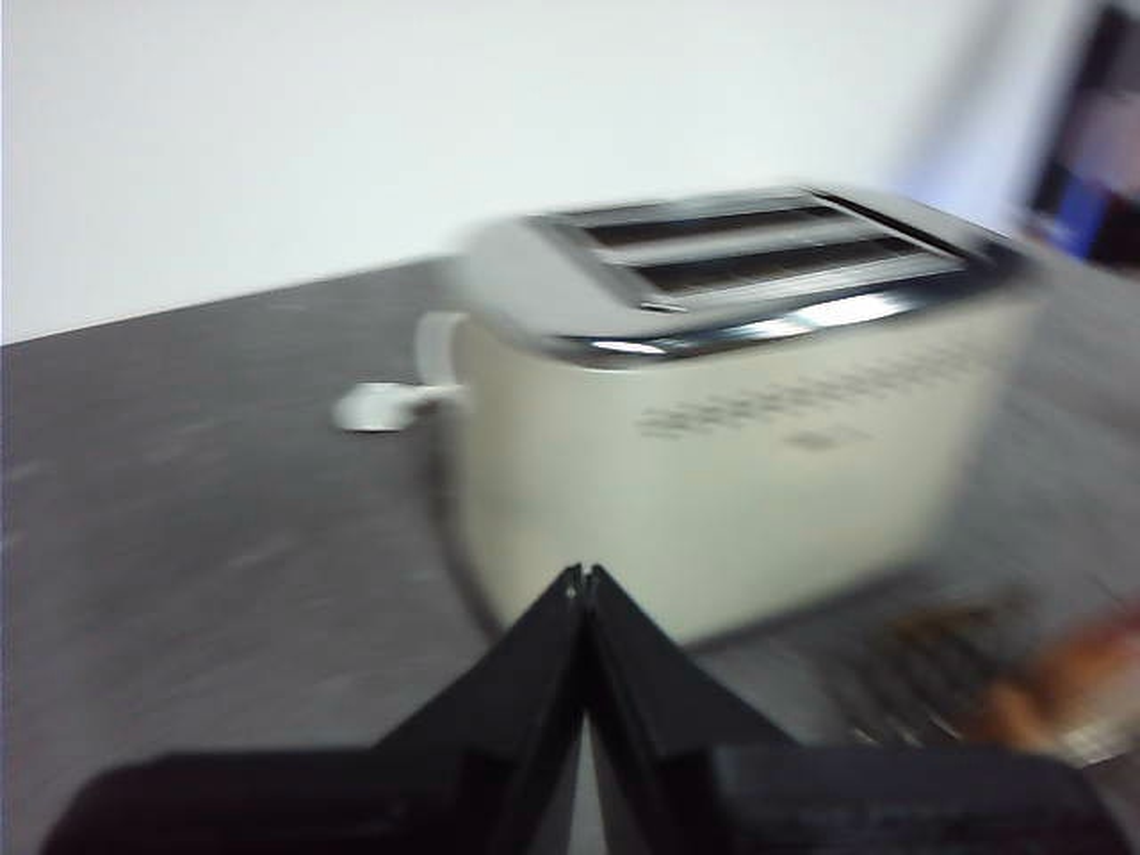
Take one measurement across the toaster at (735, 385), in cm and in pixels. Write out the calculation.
Real span ≈ 20.9 cm
Opposite edges: (715, 194), (761, 616)
Span in the image = √((761 − 715)² + (616 − 194)²) = 424 px
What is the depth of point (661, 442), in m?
0.291
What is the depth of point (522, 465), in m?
0.310
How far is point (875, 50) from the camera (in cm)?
91.9
